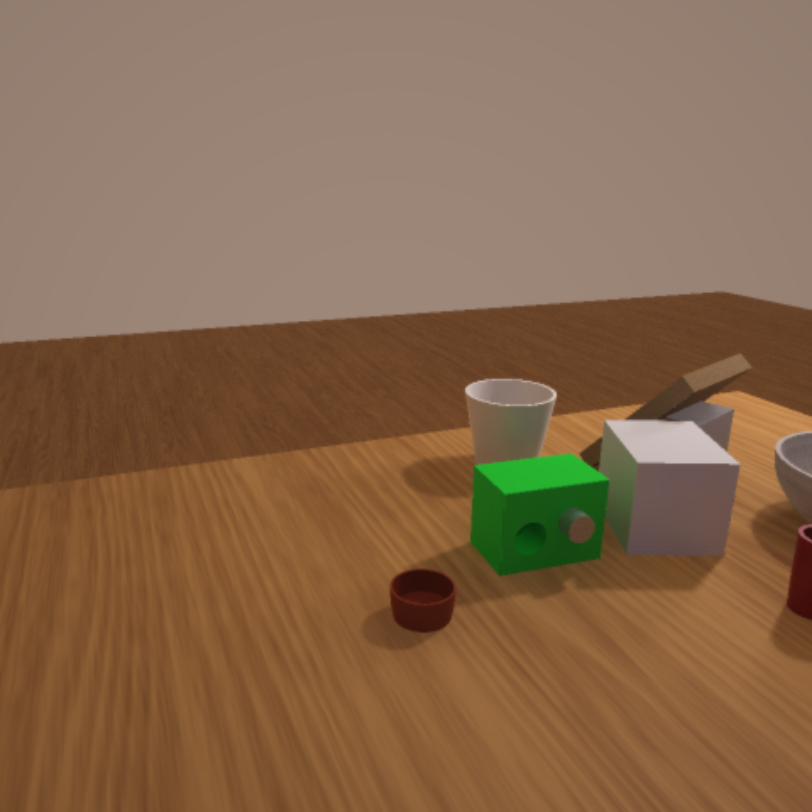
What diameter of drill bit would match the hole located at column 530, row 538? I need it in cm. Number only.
2.6
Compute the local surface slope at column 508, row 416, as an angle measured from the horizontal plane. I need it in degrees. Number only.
80
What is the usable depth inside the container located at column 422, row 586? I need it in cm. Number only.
1.6
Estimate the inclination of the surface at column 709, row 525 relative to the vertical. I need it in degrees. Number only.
0
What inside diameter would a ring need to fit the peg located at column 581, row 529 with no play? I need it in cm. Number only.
2.1
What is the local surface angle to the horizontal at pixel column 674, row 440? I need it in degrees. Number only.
0
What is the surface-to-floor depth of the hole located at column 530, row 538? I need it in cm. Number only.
2.7
